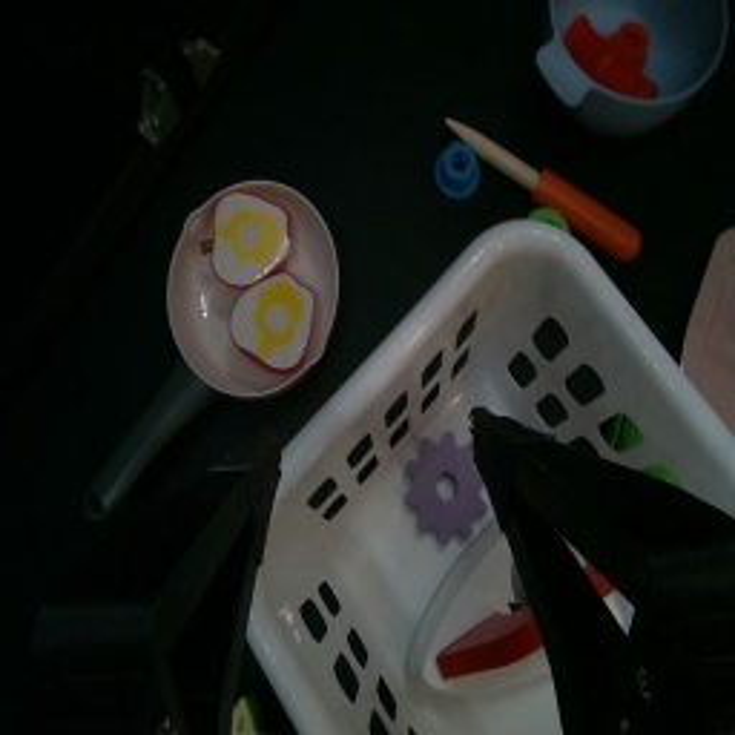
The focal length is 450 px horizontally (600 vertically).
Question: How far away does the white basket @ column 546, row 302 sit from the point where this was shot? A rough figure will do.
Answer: around 0.22 m

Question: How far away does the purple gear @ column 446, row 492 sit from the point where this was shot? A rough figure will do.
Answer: around 0.29 m

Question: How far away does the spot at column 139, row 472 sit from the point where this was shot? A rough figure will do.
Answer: around 0.27 m

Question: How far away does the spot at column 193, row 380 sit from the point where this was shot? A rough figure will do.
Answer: around 0.28 m

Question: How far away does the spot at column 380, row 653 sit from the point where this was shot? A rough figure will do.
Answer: around 0.27 m

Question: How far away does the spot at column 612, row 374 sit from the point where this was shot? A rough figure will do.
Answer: around 0.21 m

